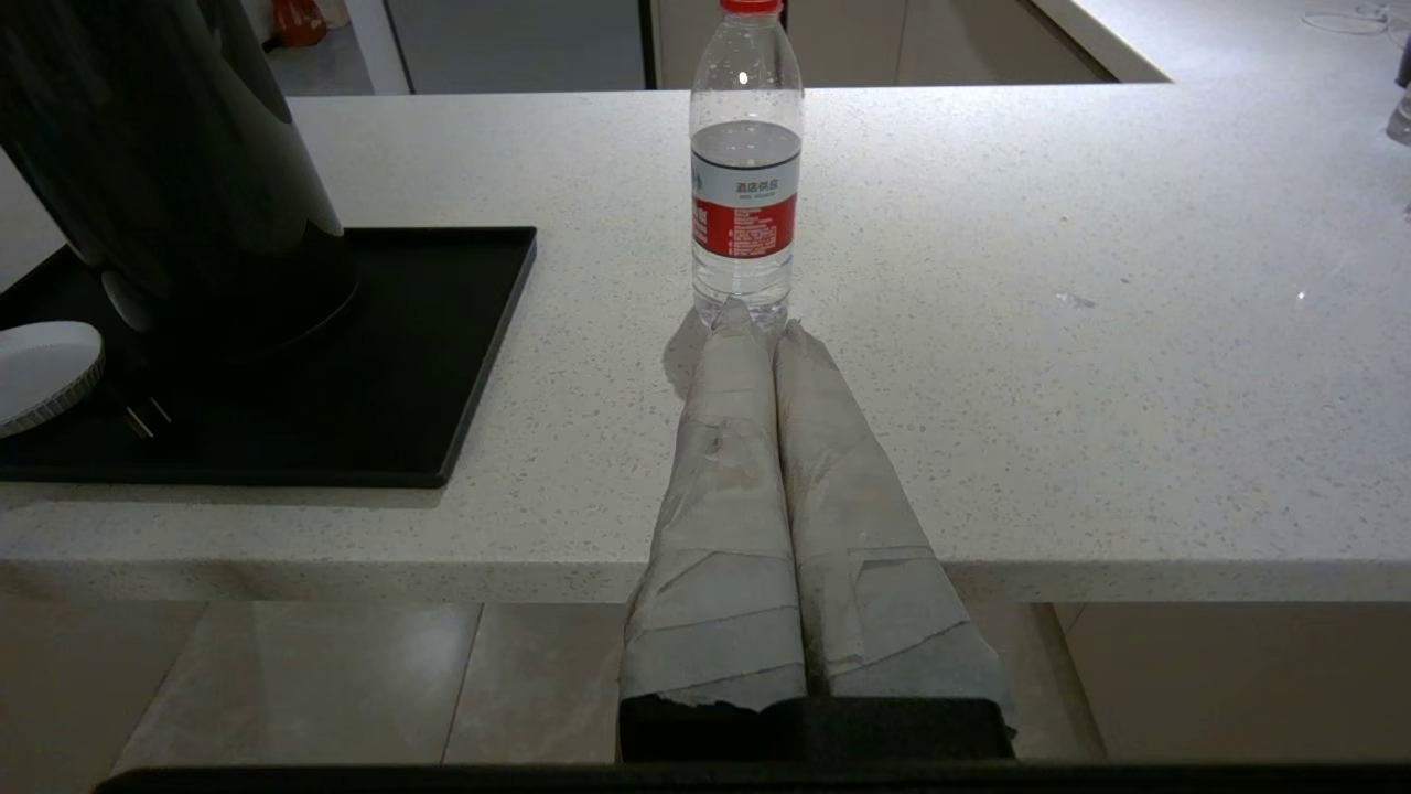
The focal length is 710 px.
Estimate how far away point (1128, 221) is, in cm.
56.0
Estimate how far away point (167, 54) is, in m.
0.34
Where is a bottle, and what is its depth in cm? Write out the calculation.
Location: (746, 92)
Edge pixels: (692, 162), (799, 162)
Size in the image = 799 - 692 = 107 px
Real size ≈ 6.0 cm
Distance = focal length · real size / size in the image = 710 · 6.0 / 107 = 39.8 cm
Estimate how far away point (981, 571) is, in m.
0.35
